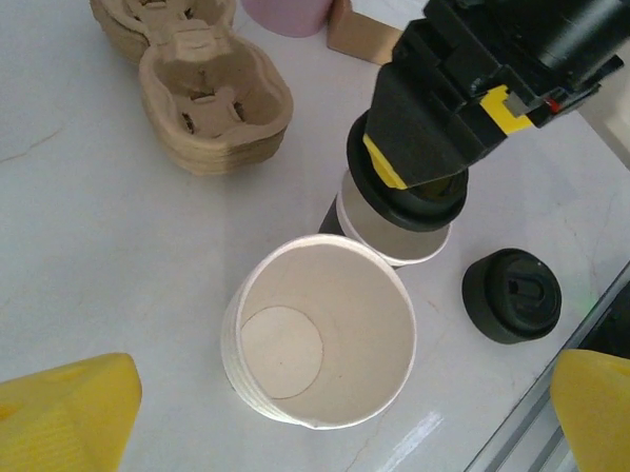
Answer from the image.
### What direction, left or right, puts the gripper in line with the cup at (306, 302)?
Left for the cup at (306, 302).

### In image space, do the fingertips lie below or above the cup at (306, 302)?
In the image, the fingertips are below the cup at (306, 302).

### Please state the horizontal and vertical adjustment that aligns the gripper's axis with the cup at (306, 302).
You'd move 1.0in left and 4.1in down.

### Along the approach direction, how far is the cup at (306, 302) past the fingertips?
Close to 6.4in.

